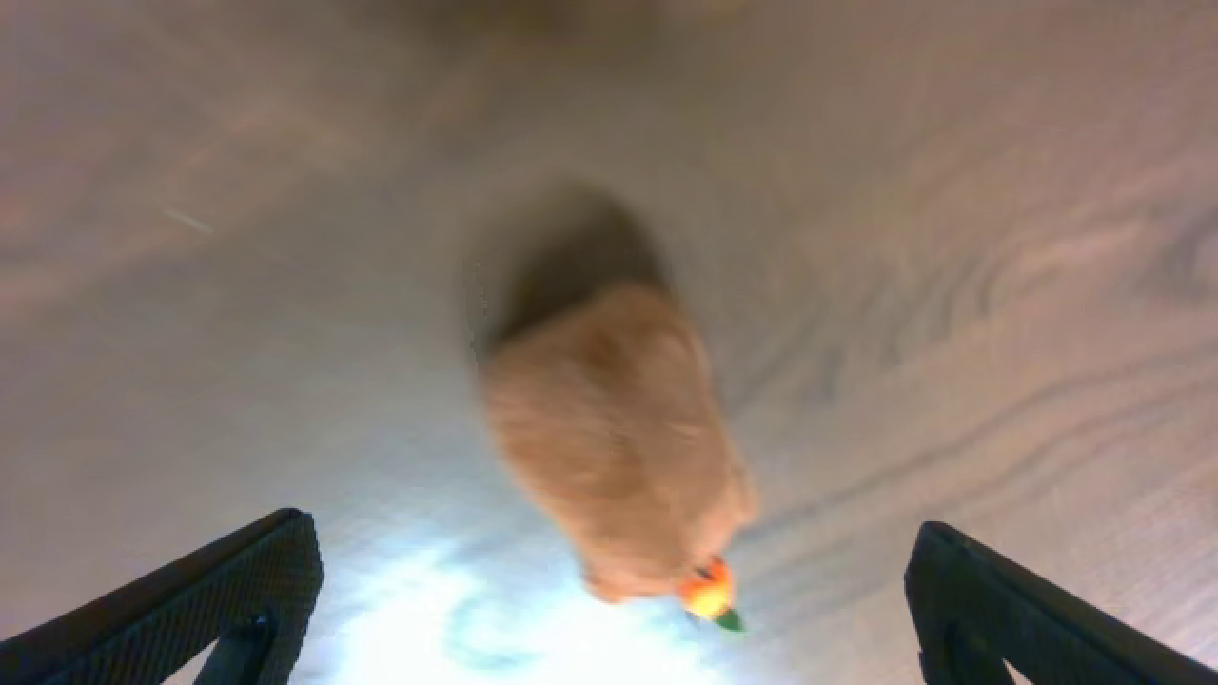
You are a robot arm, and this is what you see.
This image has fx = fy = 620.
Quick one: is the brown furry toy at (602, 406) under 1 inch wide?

No

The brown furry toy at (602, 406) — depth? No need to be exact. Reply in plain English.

The distance between the lens and the brown furry toy at (602, 406) is 7 inches.

